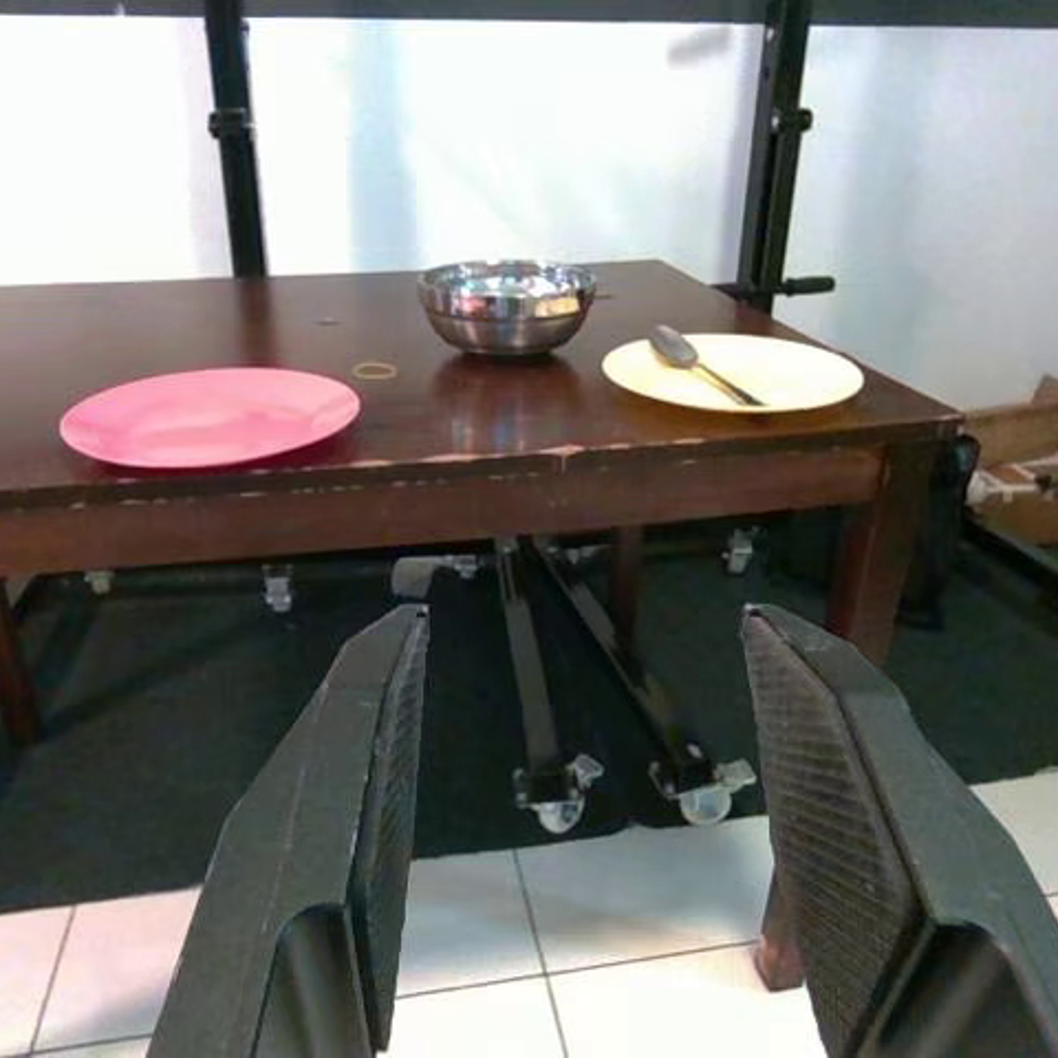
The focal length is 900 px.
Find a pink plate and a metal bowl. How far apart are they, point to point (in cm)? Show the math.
Pink plate: pixel (219, 417), depth ~ 64.9 cm
Metal bowl: pixel (490, 307), depth ~ 75.0 cm
Offset across the image ~ 22.2 cm
Depth offset = 75.0 - 64.9 = 10.1 cm
Distance = sqrt(offset across the image**2 + depth offset**2) = sqrt(22.2**2 + 10.1**2) = 24.4 cm
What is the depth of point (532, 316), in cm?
74.5
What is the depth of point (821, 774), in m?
0.085
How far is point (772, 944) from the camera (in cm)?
90.1
